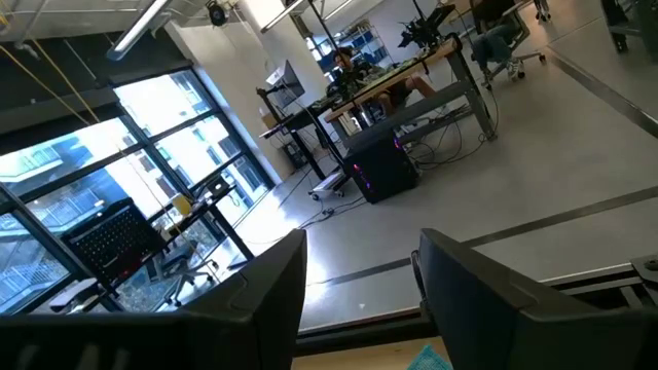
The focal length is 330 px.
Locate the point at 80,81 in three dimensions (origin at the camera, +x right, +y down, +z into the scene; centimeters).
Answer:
(-258.6, -106.0, 336.0)

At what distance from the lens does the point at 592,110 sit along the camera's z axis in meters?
2.147

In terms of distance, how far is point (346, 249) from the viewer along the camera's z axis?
2357 millimetres

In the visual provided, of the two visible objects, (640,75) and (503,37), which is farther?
(503,37)

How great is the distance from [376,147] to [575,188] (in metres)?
1.320

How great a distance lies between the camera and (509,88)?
3.350 meters

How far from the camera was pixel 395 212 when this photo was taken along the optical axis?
243.4cm

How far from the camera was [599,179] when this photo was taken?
1.579 meters

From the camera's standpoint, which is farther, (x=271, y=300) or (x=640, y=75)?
(x=640, y=75)

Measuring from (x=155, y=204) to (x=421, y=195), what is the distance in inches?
115.61

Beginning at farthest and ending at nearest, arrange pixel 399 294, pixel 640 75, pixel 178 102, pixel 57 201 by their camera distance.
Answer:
pixel 178 102 > pixel 57 201 > pixel 640 75 > pixel 399 294

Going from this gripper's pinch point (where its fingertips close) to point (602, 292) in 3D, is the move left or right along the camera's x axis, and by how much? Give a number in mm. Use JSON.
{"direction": "right", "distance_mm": 197}

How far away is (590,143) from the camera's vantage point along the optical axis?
1863 millimetres

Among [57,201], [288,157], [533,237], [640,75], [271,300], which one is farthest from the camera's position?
[288,157]

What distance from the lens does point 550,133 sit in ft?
7.170

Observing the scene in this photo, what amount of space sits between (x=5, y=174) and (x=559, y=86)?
187.20 inches

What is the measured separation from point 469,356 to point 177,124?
179.79 inches

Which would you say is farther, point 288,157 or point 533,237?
point 288,157

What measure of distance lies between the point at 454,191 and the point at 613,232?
38.87 inches

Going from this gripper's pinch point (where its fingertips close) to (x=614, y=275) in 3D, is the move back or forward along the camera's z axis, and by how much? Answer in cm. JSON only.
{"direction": "forward", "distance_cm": 15.2}

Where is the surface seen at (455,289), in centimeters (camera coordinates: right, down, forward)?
(2.9, 2.5, 8.0)

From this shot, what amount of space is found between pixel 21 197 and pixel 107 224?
125.3cm

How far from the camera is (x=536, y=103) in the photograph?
271.7 centimetres

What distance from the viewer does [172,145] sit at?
4028mm

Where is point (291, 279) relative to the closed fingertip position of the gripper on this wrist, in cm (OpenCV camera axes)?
(-2.1, 0.4, -2.7)

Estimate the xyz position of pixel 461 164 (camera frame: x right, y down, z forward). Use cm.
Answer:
(94.7, -15.7, 249.8)

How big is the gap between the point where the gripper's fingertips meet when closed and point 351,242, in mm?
2342
